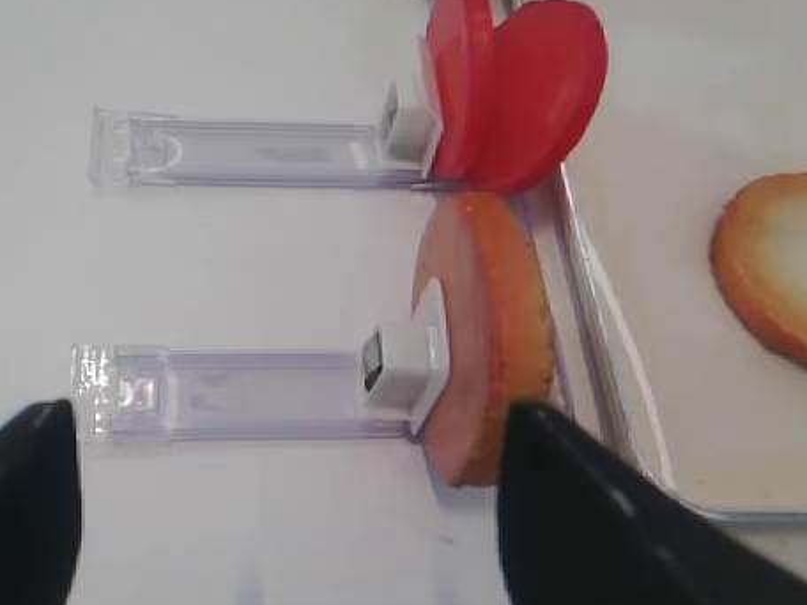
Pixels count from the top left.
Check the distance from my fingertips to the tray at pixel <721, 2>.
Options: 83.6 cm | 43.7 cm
43.7 cm

